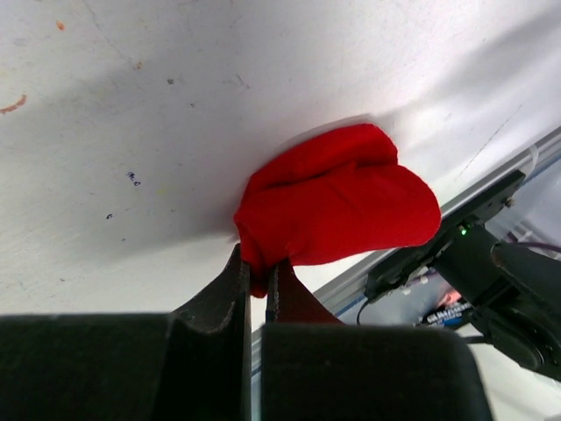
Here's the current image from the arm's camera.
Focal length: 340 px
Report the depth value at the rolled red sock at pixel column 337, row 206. I'd say 13.1 centimetres.
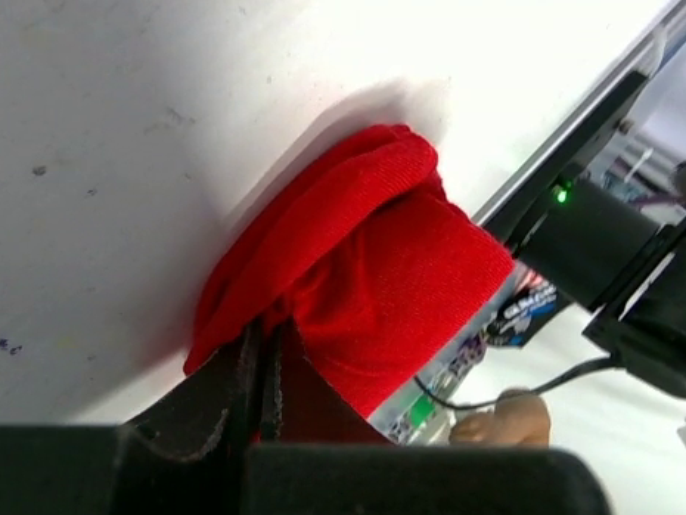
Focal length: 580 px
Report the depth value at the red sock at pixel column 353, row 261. I'd say 13.8 centimetres.
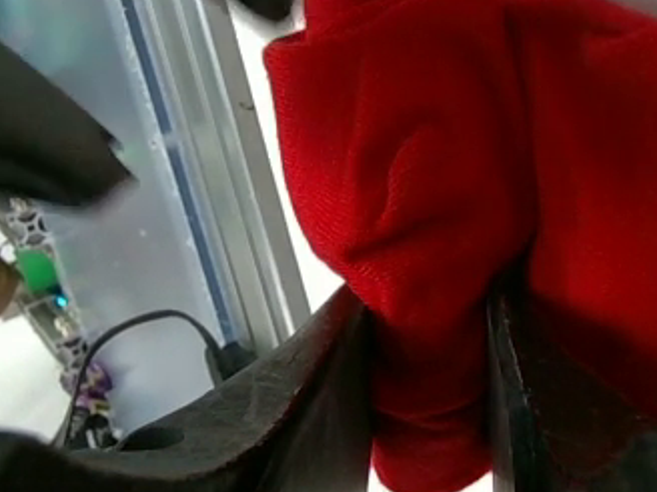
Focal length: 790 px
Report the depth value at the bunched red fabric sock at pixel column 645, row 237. I'd say 9.9 centimetres.
